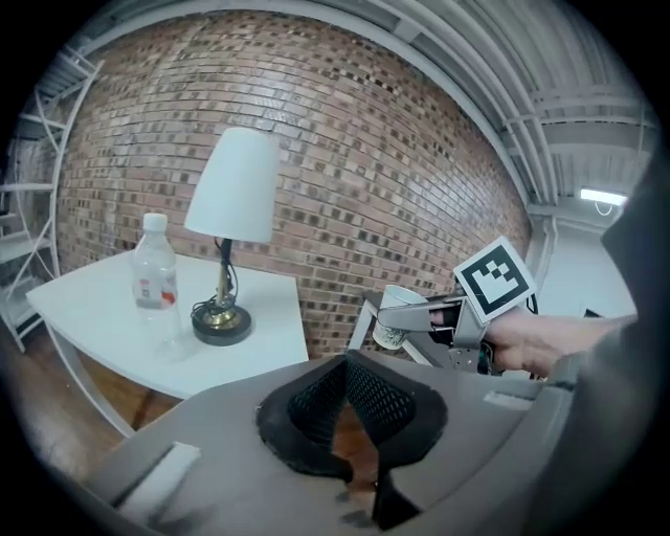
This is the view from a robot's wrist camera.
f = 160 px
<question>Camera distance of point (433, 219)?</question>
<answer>35.3 in</answer>
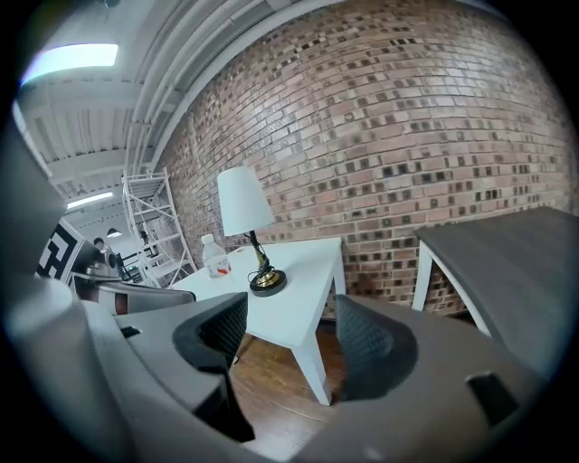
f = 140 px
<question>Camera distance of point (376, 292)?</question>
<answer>27.7 in</answer>
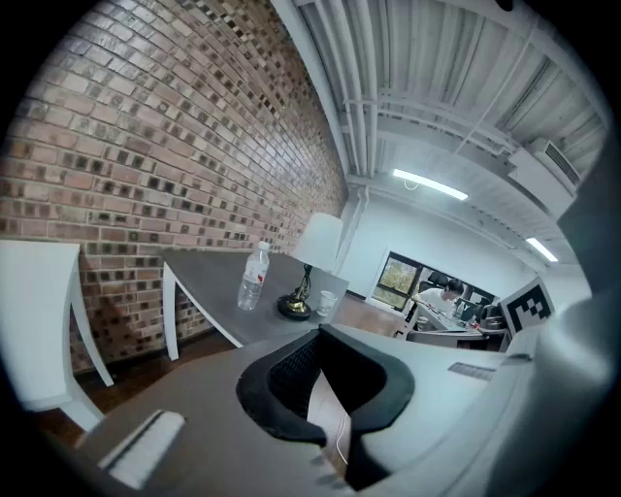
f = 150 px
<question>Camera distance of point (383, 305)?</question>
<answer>122.5 in</answer>
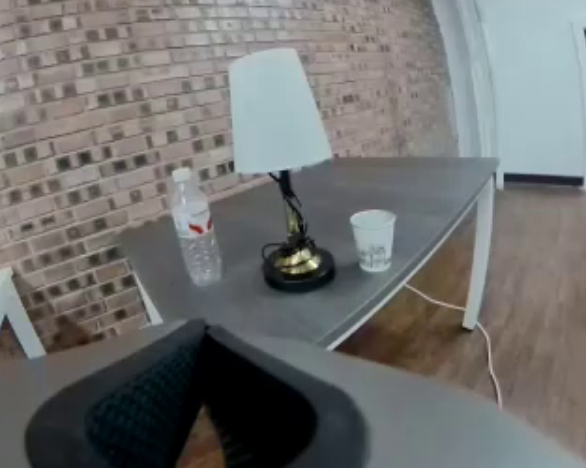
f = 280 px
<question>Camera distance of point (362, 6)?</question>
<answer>60.4 in</answer>
